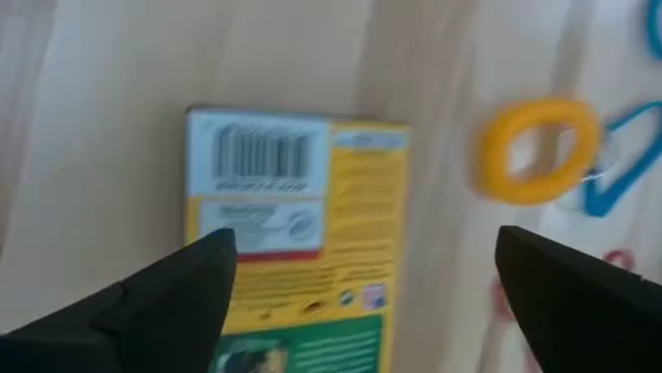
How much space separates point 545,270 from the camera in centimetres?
8.7

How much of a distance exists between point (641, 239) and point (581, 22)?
0.12 meters

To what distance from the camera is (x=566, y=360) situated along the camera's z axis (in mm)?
82

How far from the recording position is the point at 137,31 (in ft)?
0.37

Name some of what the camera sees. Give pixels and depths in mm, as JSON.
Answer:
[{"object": "yellow card packet", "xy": [293, 247], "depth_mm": 129}]

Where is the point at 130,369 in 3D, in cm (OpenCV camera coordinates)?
(-2.9, 2.6, 6.1)

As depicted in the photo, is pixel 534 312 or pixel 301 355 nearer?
pixel 534 312

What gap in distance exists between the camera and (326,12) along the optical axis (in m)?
0.13

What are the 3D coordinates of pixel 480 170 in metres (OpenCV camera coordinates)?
(0.060, -0.007, 0.168)

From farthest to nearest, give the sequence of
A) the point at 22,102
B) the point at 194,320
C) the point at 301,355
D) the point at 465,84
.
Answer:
the point at 465,84 > the point at 301,355 > the point at 22,102 > the point at 194,320

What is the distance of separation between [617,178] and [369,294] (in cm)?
14.5

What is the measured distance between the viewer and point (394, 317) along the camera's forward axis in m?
0.16

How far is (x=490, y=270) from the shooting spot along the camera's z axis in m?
0.18

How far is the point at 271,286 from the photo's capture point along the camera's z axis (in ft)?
0.42

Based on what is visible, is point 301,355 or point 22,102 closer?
point 22,102

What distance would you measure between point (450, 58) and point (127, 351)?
0.14 meters

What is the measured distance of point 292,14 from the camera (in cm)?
12.9

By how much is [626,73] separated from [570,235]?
81 mm
